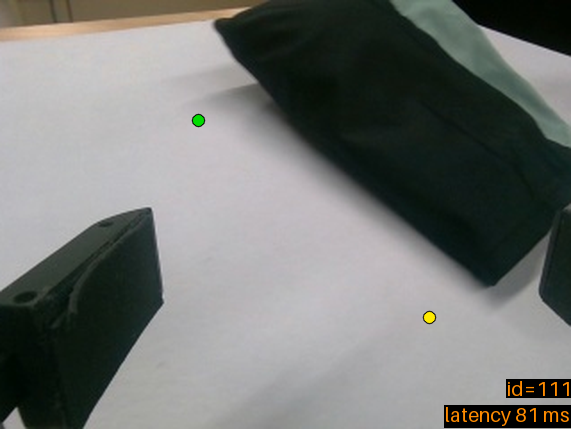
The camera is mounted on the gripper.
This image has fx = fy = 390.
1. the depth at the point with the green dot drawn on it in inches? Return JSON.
{"answer_in": 10.8}
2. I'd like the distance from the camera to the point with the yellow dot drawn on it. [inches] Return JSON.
{"answer_in": 6.6}
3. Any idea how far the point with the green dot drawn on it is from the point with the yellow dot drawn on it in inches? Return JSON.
{"answer_in": 7.8}
